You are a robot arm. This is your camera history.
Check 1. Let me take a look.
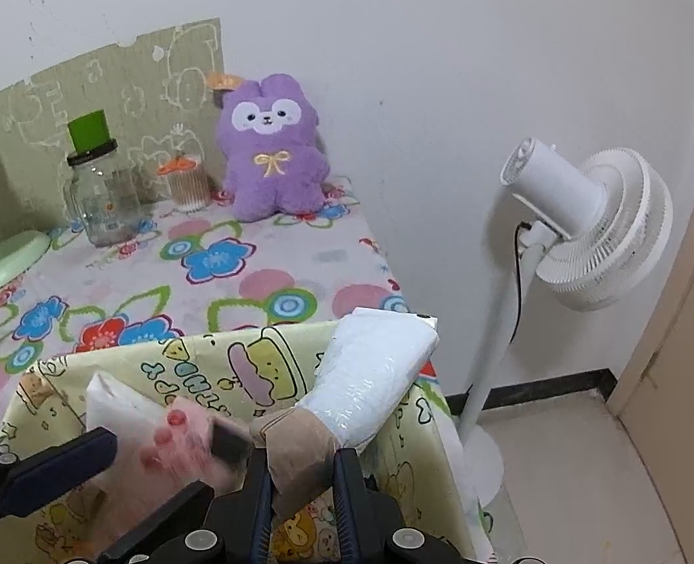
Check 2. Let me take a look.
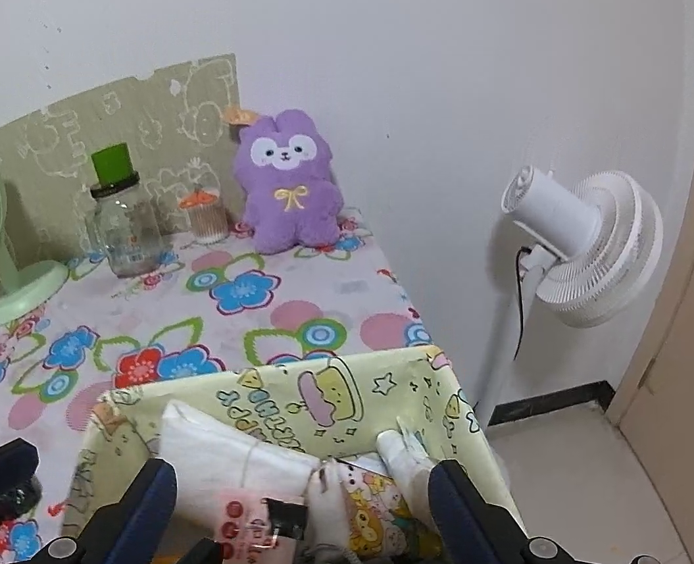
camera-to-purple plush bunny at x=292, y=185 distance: 52.5 cm
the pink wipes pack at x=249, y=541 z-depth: 15.6 cm
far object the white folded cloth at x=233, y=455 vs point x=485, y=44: point x=485, y=44
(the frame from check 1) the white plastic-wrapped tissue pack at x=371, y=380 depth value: 12.9 cm
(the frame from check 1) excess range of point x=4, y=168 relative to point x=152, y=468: 35.0 cm
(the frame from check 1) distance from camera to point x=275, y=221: 50.4 cm
